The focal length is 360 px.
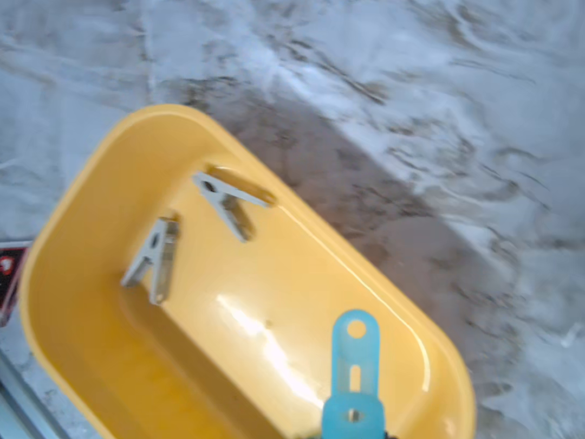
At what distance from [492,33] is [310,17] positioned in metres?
0.12

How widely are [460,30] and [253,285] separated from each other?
0.21 m

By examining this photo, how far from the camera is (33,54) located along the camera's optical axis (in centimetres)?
33.5

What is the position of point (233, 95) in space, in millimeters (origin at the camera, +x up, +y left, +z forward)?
(80, 39, 277)

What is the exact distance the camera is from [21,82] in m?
0.34

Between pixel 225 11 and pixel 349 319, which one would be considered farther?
pixel 225 11

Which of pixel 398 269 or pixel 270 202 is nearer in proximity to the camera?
pixel 398 269

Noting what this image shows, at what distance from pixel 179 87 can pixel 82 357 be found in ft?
0.60

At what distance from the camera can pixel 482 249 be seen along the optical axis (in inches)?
8.37

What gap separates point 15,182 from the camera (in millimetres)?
334

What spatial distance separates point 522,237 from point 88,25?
347mm

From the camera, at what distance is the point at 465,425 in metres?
0.15

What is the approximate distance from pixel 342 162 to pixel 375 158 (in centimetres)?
2.2

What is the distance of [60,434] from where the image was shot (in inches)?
12.06

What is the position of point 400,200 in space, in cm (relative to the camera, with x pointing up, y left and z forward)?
(1.1, -7.2, 23.2)

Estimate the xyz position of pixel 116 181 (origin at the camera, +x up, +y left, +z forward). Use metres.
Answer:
(0.020, 0.105, 0.248)

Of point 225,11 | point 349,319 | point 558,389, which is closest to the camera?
point 349,319

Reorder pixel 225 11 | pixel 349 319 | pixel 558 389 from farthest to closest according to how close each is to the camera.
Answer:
pixel 225 11, pixel 558 389, pixel 349 319

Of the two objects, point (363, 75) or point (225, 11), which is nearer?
point (363, 75)

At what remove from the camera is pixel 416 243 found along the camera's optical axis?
227 mm

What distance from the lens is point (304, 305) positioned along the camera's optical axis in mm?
247

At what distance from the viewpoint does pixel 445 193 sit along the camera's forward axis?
0.732ft

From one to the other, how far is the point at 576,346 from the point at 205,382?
24.8 cm
